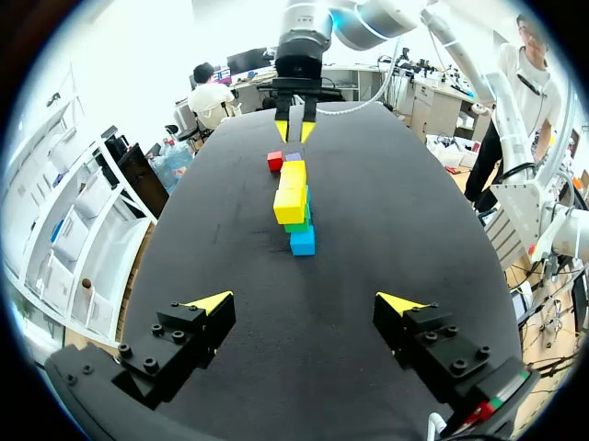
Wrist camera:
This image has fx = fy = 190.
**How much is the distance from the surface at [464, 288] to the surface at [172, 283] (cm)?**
approximately 45 cm

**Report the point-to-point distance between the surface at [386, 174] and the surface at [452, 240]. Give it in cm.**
approximately 19 cm

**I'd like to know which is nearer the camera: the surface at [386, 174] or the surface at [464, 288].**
the surface at [464, 288]

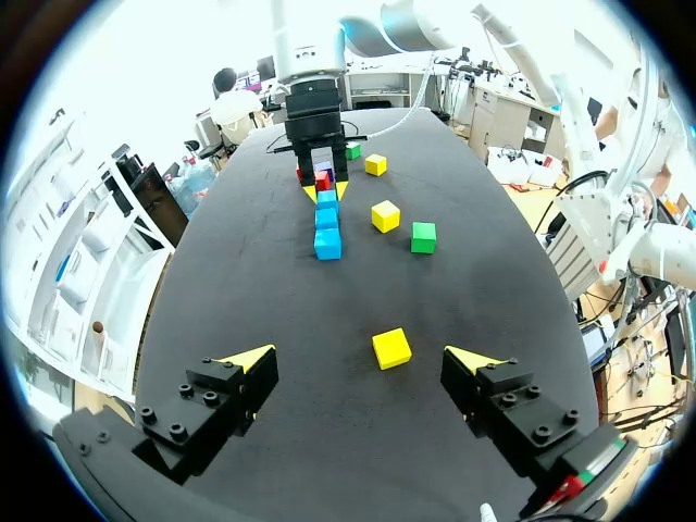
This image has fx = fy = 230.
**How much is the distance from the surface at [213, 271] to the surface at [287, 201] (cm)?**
approximately 18 cm

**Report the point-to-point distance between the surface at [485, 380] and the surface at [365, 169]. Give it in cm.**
approximately 45 cm

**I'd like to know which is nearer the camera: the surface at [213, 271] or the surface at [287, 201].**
the surface at [213, 271]

